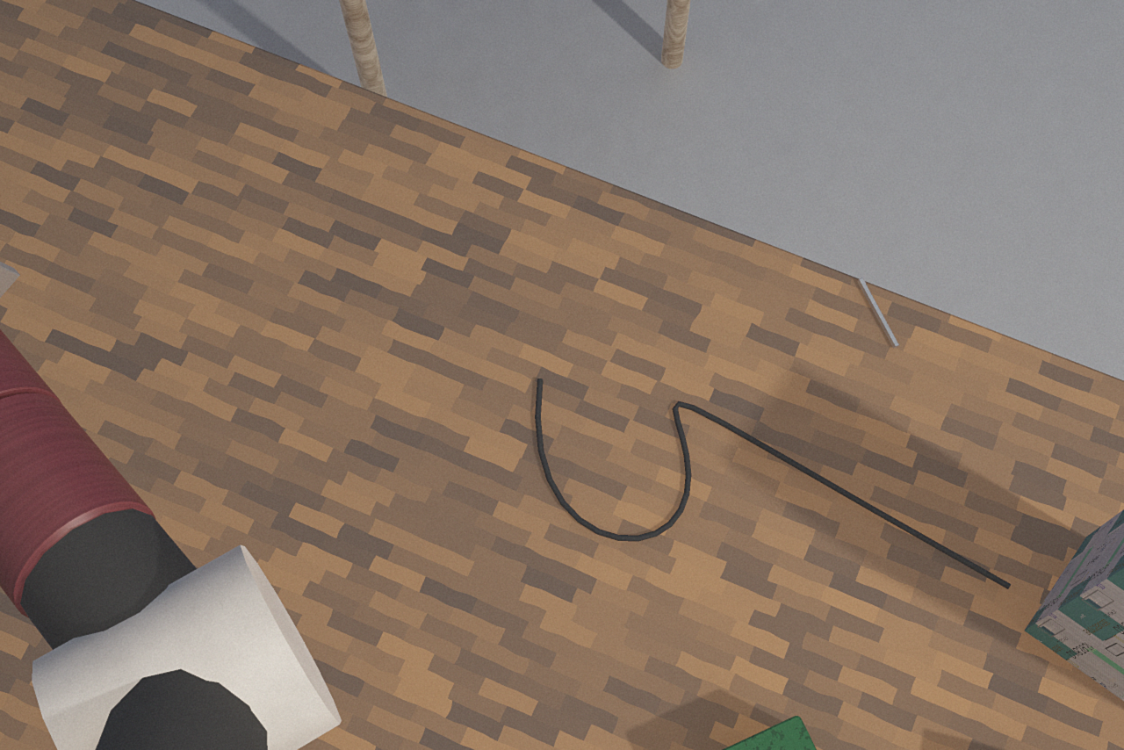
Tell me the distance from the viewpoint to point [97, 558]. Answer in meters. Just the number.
0.544
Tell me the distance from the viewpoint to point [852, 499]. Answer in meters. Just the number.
0.855
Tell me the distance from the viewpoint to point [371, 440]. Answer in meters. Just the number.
0.872
